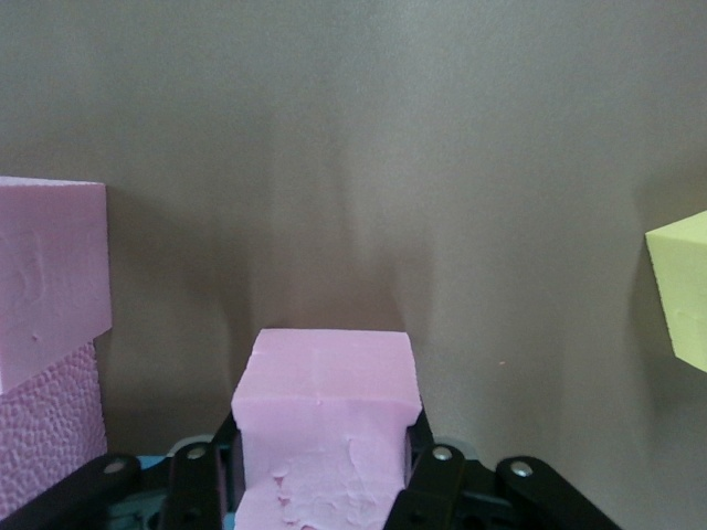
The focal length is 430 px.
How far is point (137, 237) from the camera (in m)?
0.174
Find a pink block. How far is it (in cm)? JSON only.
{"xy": [55, 293], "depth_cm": 14.6}
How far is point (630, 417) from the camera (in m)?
0.194
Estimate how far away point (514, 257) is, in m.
0.178
